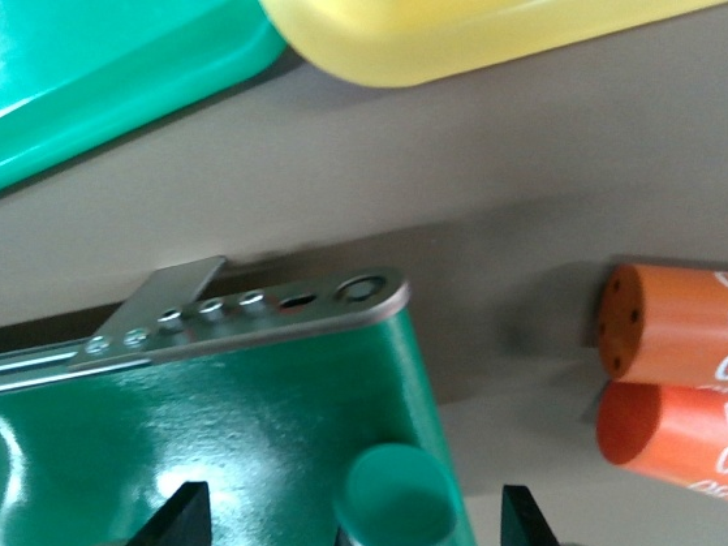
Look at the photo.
[request] Which way is the green tray at (70, 72) from the gripper, left or right? Tell me briefly.
[reply] I'm going with left.
[request] Identify whether the end effector should move up or down in the wrist image to point at the green tray at (70, 72). Tell me briefly.
[reply] Direction: up.
[request] would 1.3 cm of forward travel leave the gripper short of the green tray at (70, 72)
True or false?
[reply] True
